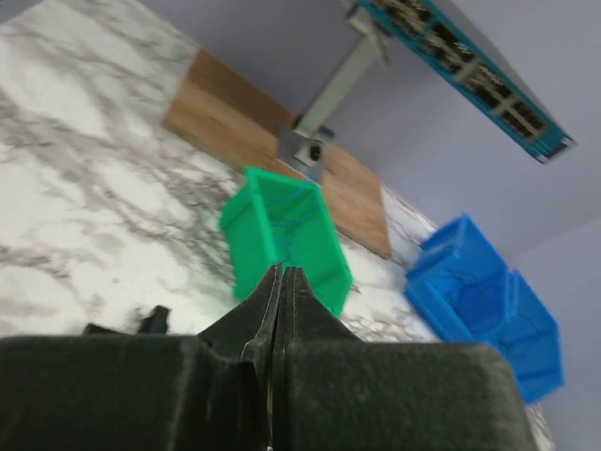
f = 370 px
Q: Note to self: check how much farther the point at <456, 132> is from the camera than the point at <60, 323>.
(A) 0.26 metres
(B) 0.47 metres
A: B
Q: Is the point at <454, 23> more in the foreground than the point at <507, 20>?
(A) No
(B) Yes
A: B
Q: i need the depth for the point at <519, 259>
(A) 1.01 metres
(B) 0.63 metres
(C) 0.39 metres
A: A
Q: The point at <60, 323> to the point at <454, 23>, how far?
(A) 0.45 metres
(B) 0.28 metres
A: A
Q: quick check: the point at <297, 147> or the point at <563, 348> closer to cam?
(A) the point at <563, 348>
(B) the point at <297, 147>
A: B
